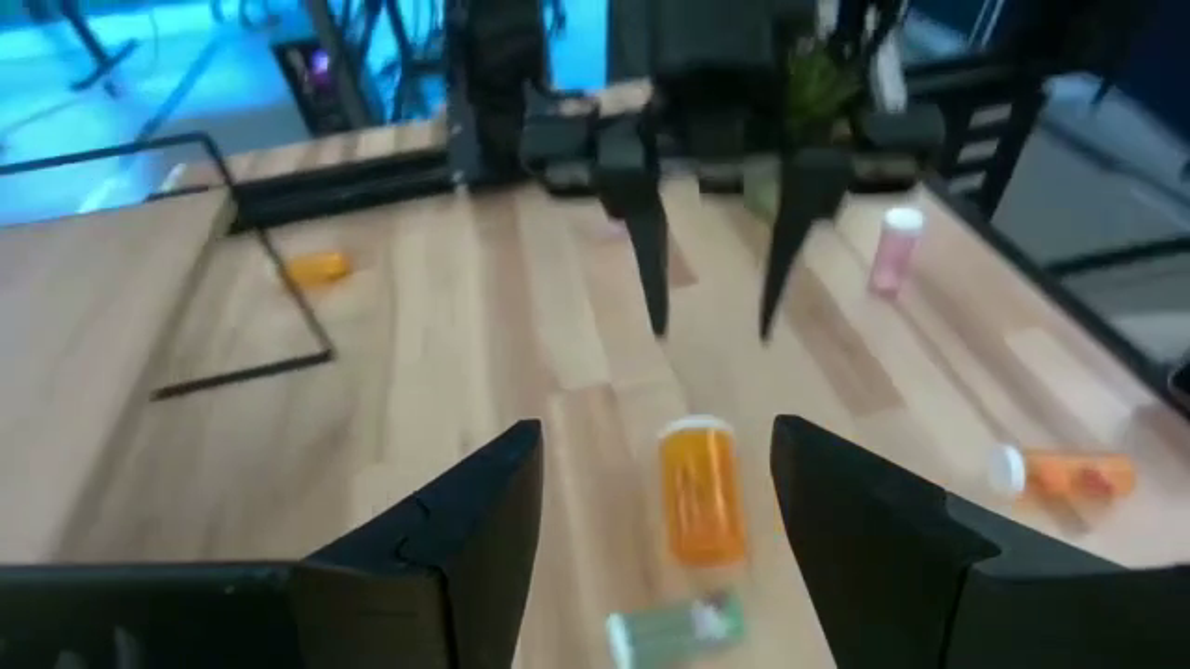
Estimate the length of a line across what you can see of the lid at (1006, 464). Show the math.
Physical span ≈ 2.7 cm
Edges: (1006, 445), (1006, 495)
Apparent span = 495 - 445 = 50 px
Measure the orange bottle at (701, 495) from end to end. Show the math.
Physical span ≈ 7.8 cm
Edges: (692, 416), (710, 565)
Apparent span = √((710 - 692)² + (565 - 416)²) = 150 px
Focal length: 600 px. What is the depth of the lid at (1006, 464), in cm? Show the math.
Distance from the camera = focal length · physical span / apparent span = 600 · 2.7 / 50 = 32.4 cm
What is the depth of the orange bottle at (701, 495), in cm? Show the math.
Distance from the camera = focal length · physical span / apparent span = 600 · 7.8 / 150 = 31.2 cm
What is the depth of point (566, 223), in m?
0.558
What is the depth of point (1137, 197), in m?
1.873
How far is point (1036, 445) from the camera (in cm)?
35.0
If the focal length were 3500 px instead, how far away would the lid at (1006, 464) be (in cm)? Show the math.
Distance from the camera = focal length · physical span / apparent span = 3500 · 2.7 / 50 = 189.0 cm
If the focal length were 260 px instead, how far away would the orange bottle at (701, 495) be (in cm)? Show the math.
Distance from the camera = focal length · physical span / apparent span = 260 · 7.8 / 150 = 13.5 cm
